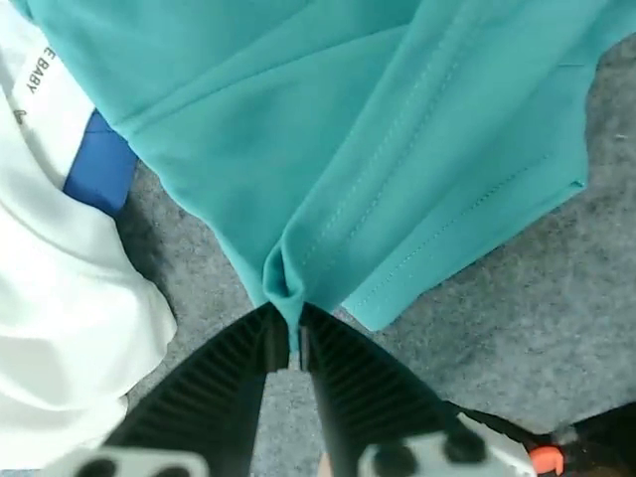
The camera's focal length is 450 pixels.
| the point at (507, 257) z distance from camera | 19.7 cm |
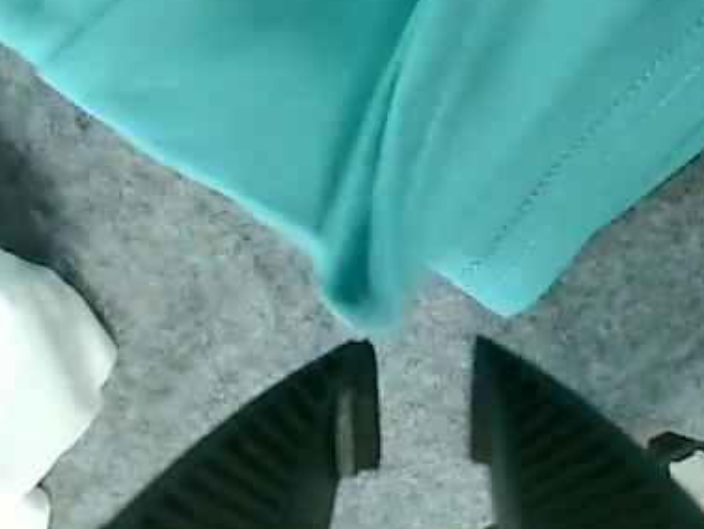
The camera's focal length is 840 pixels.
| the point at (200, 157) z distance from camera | 16.6 cm |
